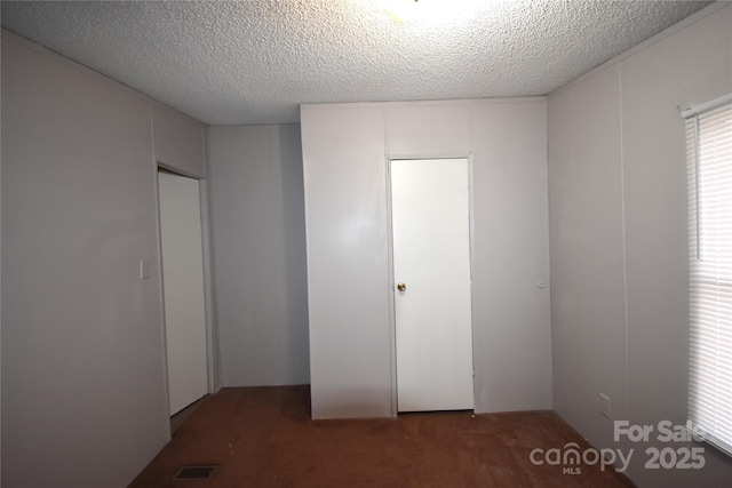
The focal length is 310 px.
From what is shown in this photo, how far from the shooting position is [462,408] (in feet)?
8.46

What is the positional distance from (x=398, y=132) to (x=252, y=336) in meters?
2.39

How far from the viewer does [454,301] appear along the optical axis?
2562mm

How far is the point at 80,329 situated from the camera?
1.69 m

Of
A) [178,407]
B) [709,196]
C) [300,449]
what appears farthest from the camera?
[178,407]

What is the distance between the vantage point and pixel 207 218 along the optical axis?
3.02 metres

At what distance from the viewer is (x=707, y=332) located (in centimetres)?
145

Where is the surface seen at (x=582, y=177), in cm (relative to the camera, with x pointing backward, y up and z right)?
(-217, 46, 151)

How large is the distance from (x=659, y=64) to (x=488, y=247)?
4.71ft

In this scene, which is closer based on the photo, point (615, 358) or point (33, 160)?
point (33, 160)

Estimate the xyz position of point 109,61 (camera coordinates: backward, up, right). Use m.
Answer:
(-1.76, 1.03, -1.45)

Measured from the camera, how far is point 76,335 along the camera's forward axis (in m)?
1.66

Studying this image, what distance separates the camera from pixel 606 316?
2006 millimetres

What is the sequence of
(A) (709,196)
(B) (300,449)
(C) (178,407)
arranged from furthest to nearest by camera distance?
1. (C) (178,407)
2. (B) (300,449)
3. (A) (709,196)

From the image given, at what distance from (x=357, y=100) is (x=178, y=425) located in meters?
3.00

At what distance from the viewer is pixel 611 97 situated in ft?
6.29

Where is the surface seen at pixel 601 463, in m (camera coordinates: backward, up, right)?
(-2.00, -1.40, 1.50)

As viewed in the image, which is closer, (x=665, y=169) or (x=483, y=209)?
(x=665, y=169)

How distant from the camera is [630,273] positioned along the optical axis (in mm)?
1832

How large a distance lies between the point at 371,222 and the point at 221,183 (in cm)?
164

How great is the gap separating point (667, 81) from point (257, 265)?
10.6ft

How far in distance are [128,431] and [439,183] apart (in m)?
2.74

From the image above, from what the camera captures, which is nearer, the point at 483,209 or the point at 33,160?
the point at 33,160
